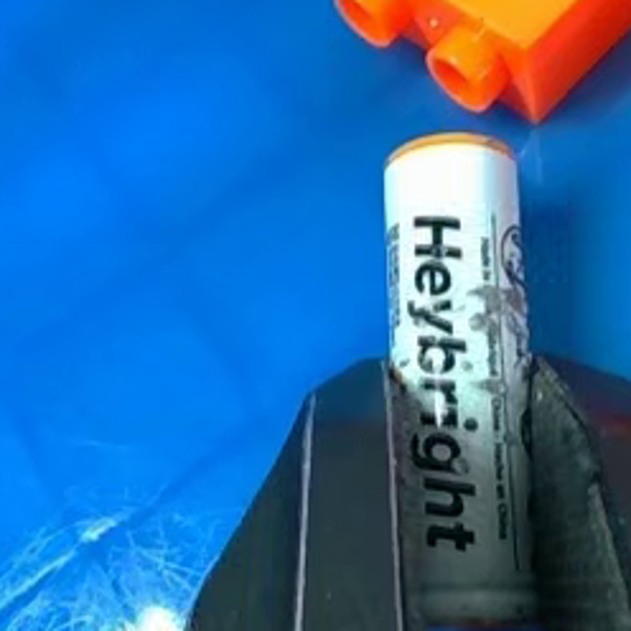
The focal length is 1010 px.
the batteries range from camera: 9.6 centimetres
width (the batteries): 1.2 centimetres
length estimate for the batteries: 4.8 centimetres
